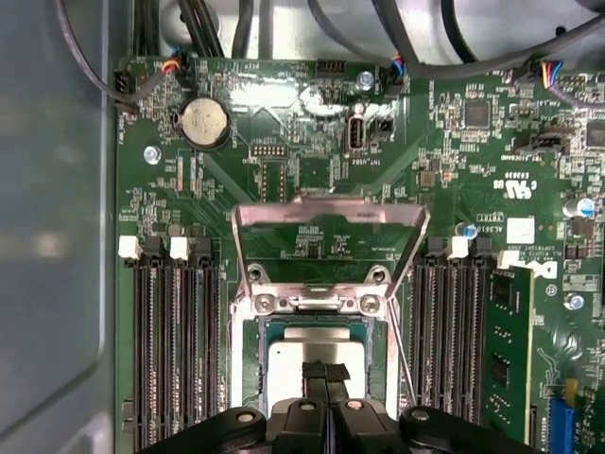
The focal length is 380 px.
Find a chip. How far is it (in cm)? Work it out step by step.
Location: (475, 109)
Edges: (476, 101), (476, 127)
Span in the image = 127 − 101 = 26 px
Real span ≈ 1.2 cm
Distance from the camera = focal length × real span / span in the image = 380 × 1.2 / 26 = 17.5 cm
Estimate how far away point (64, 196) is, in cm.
13.5
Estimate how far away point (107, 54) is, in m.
0.159
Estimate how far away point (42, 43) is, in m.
0.120
